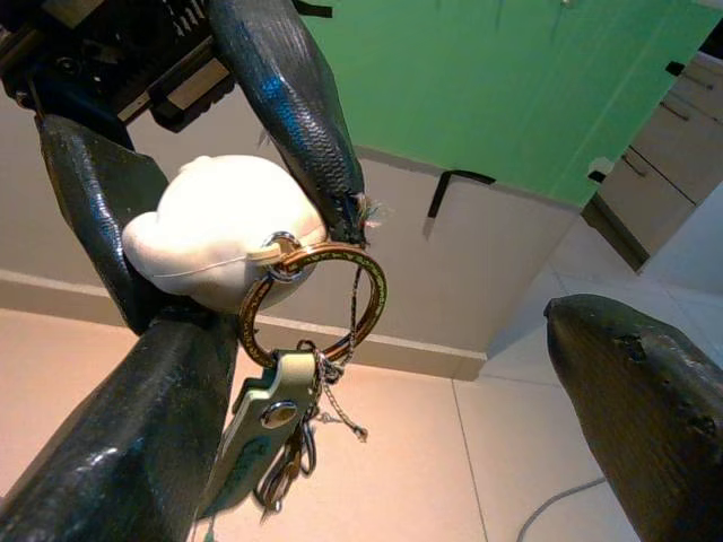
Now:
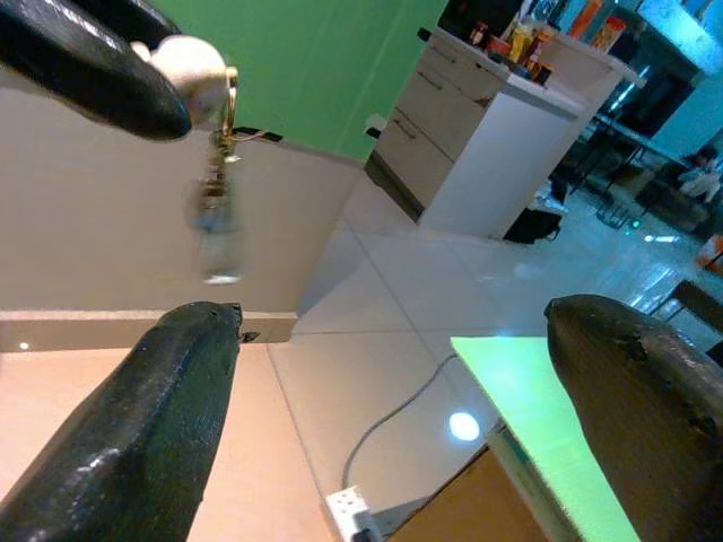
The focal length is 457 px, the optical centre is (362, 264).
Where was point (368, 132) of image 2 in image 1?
[591, 176]
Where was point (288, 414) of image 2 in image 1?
[466, 458]
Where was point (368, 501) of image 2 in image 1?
out of view
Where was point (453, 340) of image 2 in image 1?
hidden
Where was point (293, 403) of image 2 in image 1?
[472, 448]
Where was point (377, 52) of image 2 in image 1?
[612, 92]
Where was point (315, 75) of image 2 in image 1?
[538, 118]
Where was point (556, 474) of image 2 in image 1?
out of view
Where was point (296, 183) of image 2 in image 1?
[504, 225]
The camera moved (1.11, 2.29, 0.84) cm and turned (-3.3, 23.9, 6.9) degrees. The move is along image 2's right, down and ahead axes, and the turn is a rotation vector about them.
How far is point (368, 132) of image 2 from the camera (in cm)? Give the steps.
Match in image 1: (591, 176)
Lens distortion: small
Corrected for the turn = (591, 176) rotated by (3.3, -23.9, -6.9) degrees = (373, 145)
Disparity in y = 145 − 132 = 13 px
Pixels from centre = 145 − 264 = -119 px
Depth = (focal length × move down − pixels from centre × move ahead) ÷ disparity = (457 × 2.29 − (-119) × 0.84) ÷ 13 = (1046.53 − (-99.96)) ÷ 13 = 1146.49 ÷ 13 = 88.2 cm
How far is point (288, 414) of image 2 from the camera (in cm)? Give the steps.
Match in image 1: (466, 458)
Lens distortion: small
Corrected for the turn = (466, 458) rotated by (3.3, -23.9, -6.9) degrees = (293, 423)
Disparity in y = 423 − 414 = 9 px, too small to triangulate
Depth ≈ 101.9 cm
